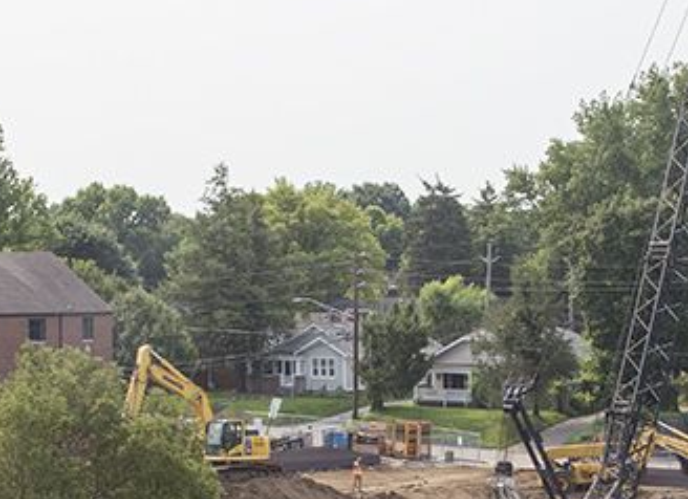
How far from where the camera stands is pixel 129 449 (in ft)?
88.3

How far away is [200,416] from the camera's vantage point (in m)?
57.2

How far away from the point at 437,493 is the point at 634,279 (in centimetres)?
2573

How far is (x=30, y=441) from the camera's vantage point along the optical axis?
26.4m

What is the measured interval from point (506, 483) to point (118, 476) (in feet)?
55.3

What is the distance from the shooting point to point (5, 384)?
28016 millimetres

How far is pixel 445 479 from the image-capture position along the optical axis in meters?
64.1

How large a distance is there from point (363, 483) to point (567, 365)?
2040 cm

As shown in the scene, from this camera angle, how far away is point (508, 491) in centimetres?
4107

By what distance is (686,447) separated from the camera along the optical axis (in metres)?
55.9

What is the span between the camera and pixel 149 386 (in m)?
62.1

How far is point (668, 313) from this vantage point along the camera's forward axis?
48200mm

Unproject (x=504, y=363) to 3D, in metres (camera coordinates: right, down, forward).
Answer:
(9.17, 6.58, 78.91)

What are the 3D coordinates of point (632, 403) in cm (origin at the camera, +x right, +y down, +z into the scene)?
(944, 508, 4536)

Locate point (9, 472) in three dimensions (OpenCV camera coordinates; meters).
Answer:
(-6.59, 4.41, 26.53)
